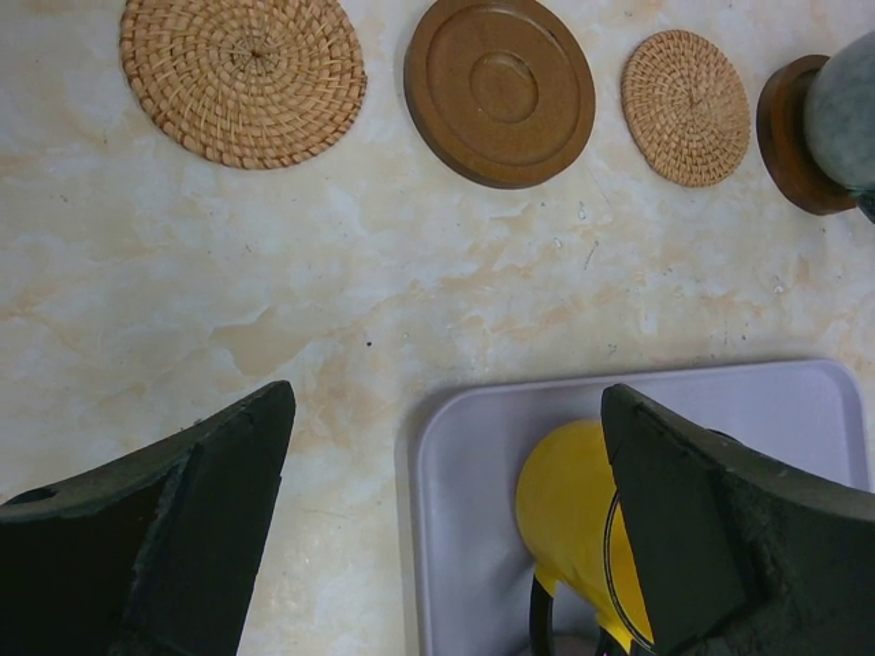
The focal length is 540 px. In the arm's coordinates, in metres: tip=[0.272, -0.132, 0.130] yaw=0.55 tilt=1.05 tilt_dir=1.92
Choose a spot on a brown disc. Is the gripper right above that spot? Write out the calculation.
Brown disc: at (499, 89)
Where the gripper would land: (375, 401)
Error right in the picture ≈ 0.063 m
Error up in the picture ≈ 0.166 m
Picture right, in the arm's axes = (cos(yaw), sin(yaw)) = (cos(0.55), sin(0.55)) = (0.853, 0.523)
Picture up, in the arm's axes = (-sin(yaw), cos(yaw)) = (-0.523, 0.853)
Move = error right * picture right + error up * picture up = 0.063 * (0.853, 0.523) + 0.166 * (-0.523, 0.853) = (-0.033, 0.175) m
Goal = tip + move = (0.272, -0.132) + (-0.033, 0.175) = (0.239, 0.043) m
Distance to move = sqrt((-0.033)^2 + 0.175^2) = 0.178 m
Lined up (within 0.02 m)? 0.178 >= 0.02, so no
